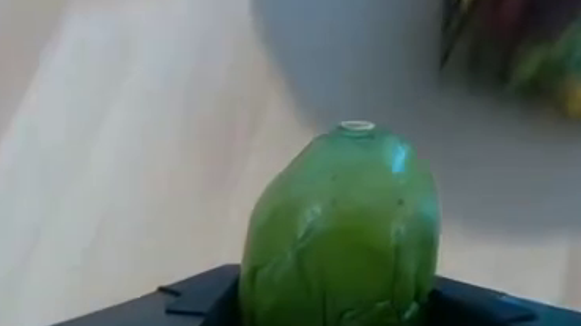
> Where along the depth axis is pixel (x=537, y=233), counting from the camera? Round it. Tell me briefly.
37 centimetres or so.
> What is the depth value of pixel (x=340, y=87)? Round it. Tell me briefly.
36 centimetres, roughly.
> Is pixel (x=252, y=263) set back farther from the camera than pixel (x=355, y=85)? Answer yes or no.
no
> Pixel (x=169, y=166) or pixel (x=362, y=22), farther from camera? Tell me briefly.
That would be pixel (x=362, y=22).
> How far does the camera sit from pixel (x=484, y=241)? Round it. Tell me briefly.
That's 35 centimetres.
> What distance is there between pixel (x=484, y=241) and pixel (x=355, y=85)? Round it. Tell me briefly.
14 centimetres
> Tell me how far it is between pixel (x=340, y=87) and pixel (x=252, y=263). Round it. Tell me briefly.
approx 29 centimetres
